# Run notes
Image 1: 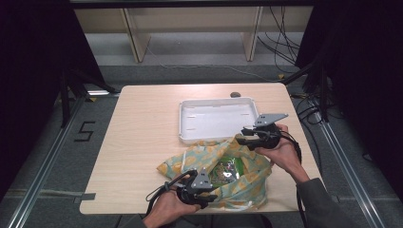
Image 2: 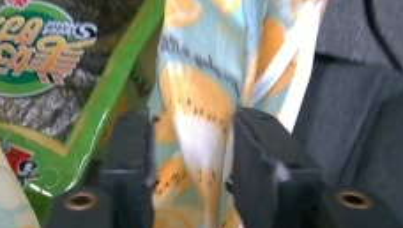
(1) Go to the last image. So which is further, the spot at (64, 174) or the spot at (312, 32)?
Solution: The spot at (312, 32).
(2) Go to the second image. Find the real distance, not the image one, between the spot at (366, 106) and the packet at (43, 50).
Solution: 20.0 cm.
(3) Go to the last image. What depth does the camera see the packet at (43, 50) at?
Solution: 16.4 cm.
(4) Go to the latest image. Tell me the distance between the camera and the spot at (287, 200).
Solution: 7.5 cm.
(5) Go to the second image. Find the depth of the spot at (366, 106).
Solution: 25.8 cm.
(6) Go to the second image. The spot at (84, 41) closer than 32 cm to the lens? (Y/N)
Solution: Y.
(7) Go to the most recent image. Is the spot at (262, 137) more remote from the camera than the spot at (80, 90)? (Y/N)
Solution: N.
